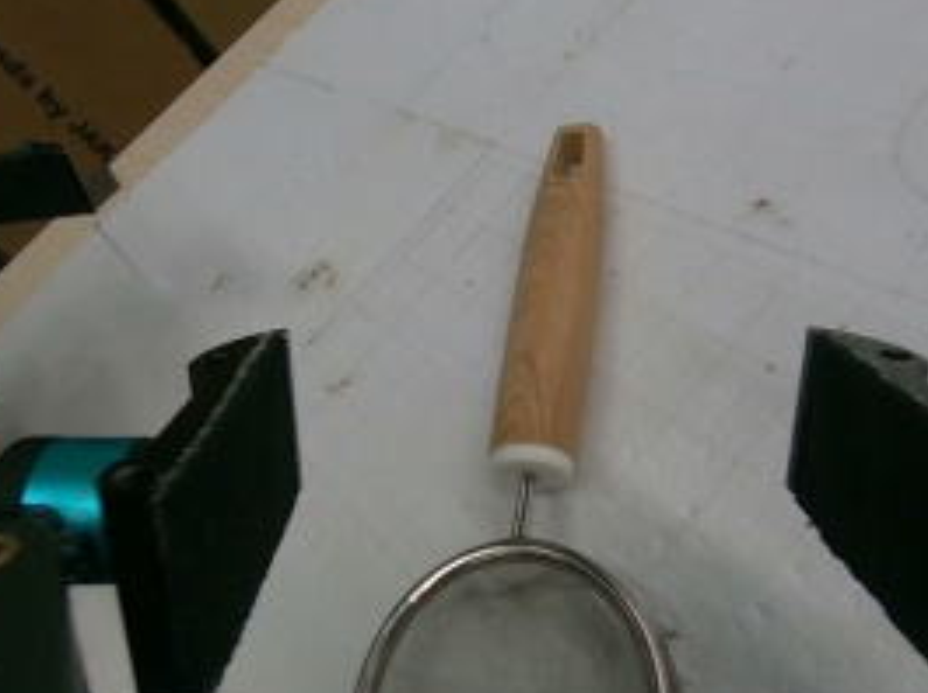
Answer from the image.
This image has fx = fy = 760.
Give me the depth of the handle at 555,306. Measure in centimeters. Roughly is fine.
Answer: 20 centimeters
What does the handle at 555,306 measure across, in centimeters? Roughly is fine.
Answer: 2 centimeters
